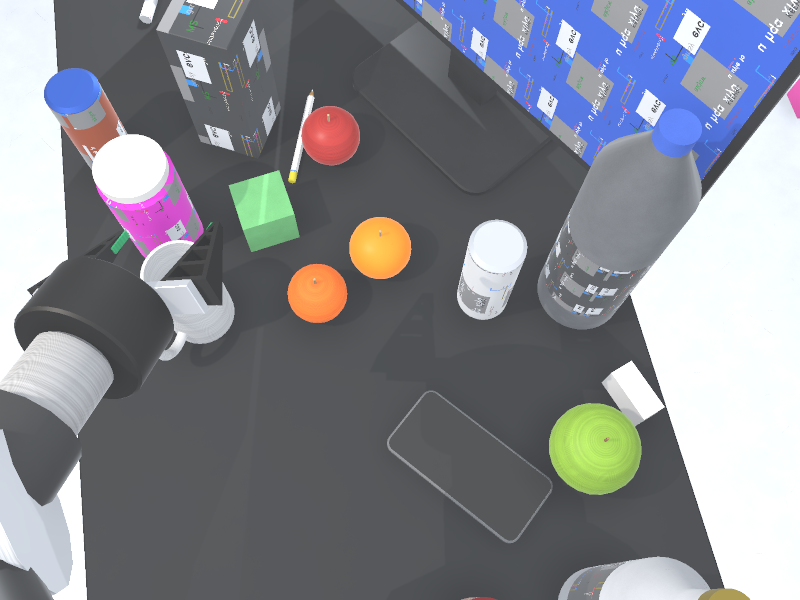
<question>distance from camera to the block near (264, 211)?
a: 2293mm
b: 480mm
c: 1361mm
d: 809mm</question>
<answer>d</answer>
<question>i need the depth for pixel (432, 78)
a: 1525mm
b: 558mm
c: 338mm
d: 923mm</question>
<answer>d</answer>
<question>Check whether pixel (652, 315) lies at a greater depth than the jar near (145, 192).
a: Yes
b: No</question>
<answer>a</answer>
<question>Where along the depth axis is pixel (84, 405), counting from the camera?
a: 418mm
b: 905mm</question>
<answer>a</answer>
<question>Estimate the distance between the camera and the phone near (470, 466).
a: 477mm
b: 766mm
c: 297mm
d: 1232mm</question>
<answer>b</answer>
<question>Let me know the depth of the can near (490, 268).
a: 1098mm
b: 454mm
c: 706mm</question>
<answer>c</answer>
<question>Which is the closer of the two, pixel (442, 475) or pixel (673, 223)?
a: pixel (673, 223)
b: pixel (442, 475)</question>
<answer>a</answer>
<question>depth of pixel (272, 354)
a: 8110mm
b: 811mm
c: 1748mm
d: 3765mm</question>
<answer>b</answer>
